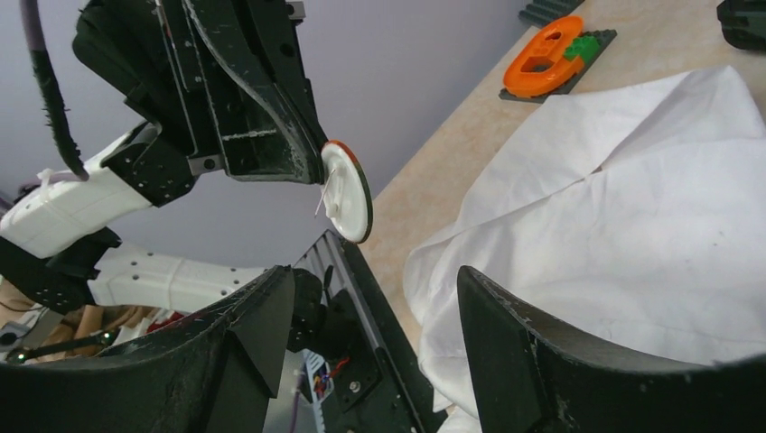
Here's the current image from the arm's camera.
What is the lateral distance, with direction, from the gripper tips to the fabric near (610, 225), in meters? I'd say 0.222 meters right.
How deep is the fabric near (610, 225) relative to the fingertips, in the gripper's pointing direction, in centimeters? 15.4 centimeters along the approach axis.
